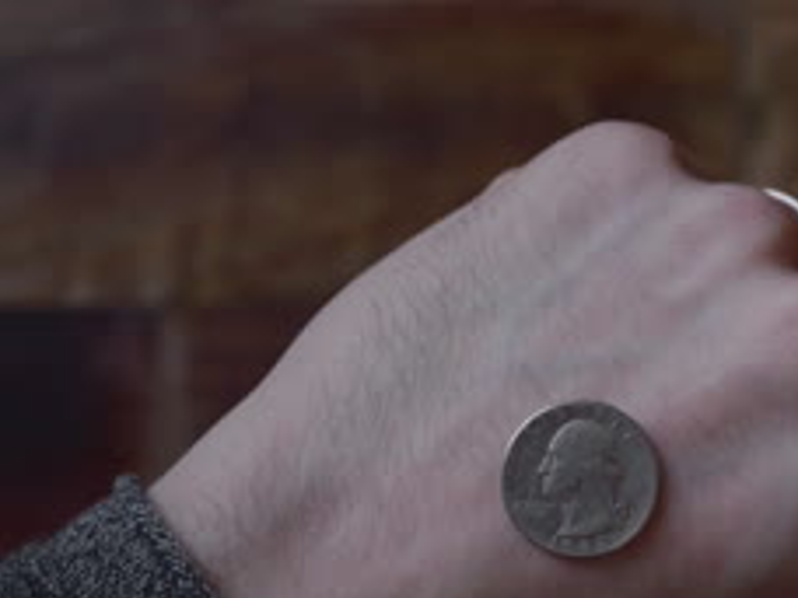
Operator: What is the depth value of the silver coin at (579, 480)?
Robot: 15.2 in
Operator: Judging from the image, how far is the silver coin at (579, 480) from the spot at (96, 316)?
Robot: 8.9 in
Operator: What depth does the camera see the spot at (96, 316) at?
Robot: 22.7 in
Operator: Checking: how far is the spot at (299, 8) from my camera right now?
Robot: 22.5 in
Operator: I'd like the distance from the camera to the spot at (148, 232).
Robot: 22.6 in
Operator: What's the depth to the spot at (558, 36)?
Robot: 22.4 in
